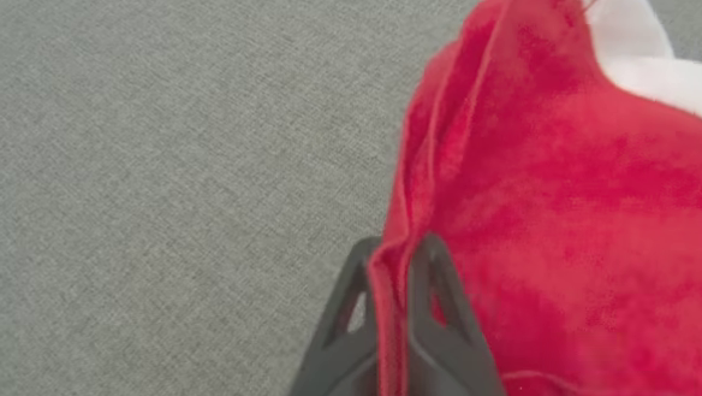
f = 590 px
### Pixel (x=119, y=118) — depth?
24.3 cm.

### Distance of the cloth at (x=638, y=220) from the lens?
15.0 cm.

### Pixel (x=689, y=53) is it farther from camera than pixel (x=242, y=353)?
Yep.

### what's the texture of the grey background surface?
fine woven texture

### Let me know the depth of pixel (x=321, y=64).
23.7 cm.

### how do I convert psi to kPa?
Multiply the psi value by about 6.895 to get kPa.

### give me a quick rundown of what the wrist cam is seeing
A dark two-fingered gripper is at the bottom of the view, with a folded edge of soft red fabric between its fingers. The red fabric fills most of the right side, with a white piece at the top right. Everything is in front of a plain grey woven-looking surface.

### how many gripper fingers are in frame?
two

